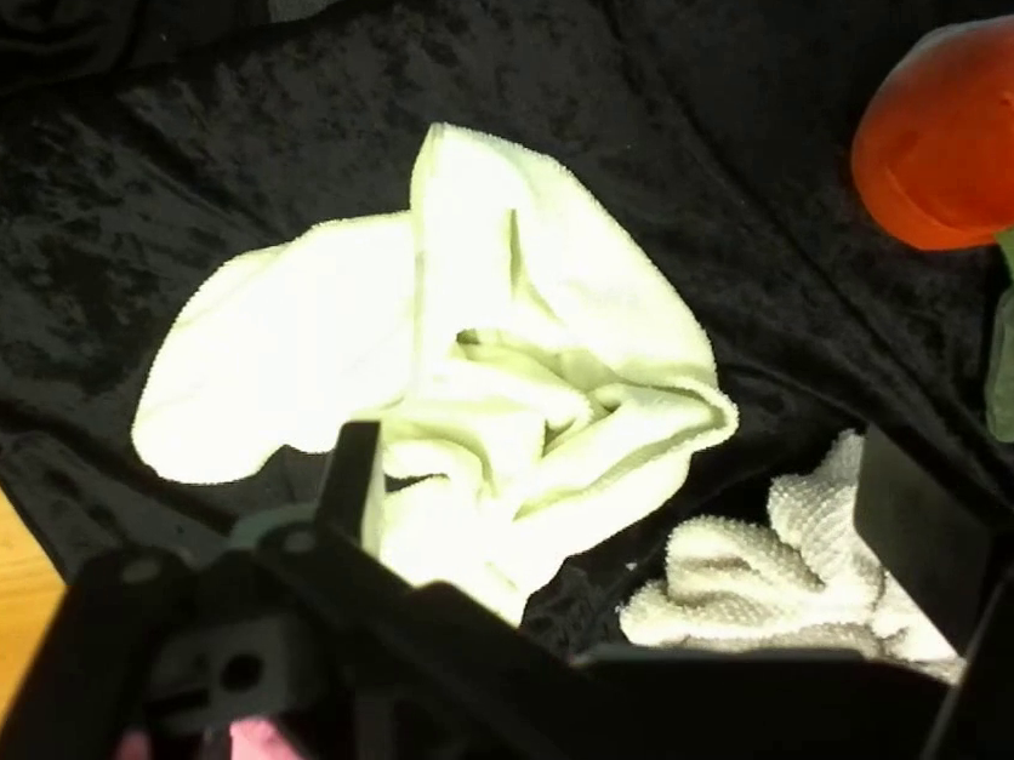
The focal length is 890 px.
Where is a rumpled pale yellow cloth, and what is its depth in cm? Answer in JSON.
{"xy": [453, 371], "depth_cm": 37.2}
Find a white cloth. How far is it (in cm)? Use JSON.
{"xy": [780, 577], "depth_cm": 36.2}
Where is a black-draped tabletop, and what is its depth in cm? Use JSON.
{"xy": [744, 137], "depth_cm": 35.7}
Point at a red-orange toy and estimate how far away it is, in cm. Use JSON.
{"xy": [1012, 154], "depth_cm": 28.2}
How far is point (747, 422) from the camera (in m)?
0.40
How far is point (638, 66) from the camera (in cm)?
35.3
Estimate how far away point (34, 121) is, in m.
0.41
